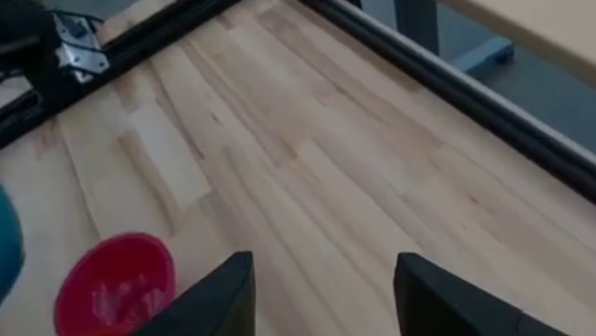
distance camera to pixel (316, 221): 0.453 metres
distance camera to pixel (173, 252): 0.474 metres
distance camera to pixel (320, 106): 0.553 metres
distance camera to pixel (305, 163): 0.503 metres
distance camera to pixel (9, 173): 0.636 metres
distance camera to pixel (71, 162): 0.614 metres
